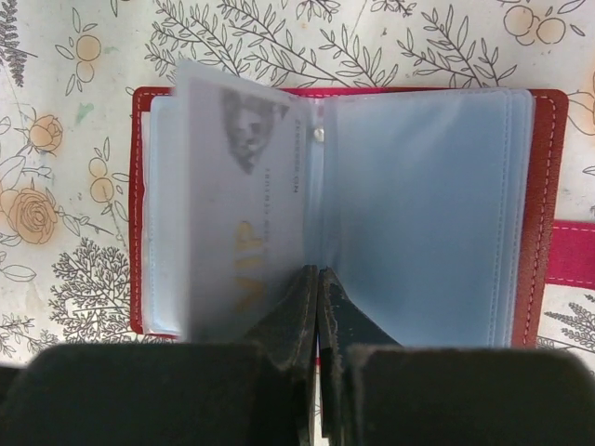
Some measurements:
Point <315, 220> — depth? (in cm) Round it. 14 centimetres
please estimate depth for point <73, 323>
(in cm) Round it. 20 centimetres
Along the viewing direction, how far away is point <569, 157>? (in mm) 124 millimetres
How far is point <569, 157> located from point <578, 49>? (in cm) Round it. 3 centimetres
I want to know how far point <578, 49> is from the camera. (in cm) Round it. 12 centimetres
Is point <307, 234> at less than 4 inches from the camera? no
